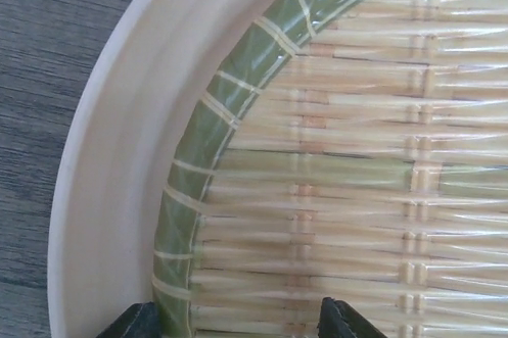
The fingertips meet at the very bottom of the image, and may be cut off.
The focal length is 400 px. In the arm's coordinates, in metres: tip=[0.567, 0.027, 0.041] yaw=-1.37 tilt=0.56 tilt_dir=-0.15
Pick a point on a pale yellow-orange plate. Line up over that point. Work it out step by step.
Pale yellow-orange plate: pixel (121, 166)
Spot straight below the gripper: (237, 323)
Error right in the image: about -0.028 m
Error up in the image: about 0.037 m
Image right, in the arm's axes = (cos(yaw), sin(yaw)) = (cos(-1.37), sin(-1.37)) = (0.199, -0.980)
Image up, in the arm's axes = (-sin(yaw), cos(yaw)) = (0.980, 0.199)
Move = error right * image right + error up * image up = -0.028 * (0.199, -0.980) + 0.037 * (0.980, 0.199) = (0.031, 0.035) m
New position = tip + move = (0.567, 0.027) + (0.031, 0.035) = (0.598, 0.062) m
Distance to move = sqrt(0.031^2 + 0.035^2) = 0.047 m
Lined up already (within 0.02 m)? 0.047 >= 0.02, so no
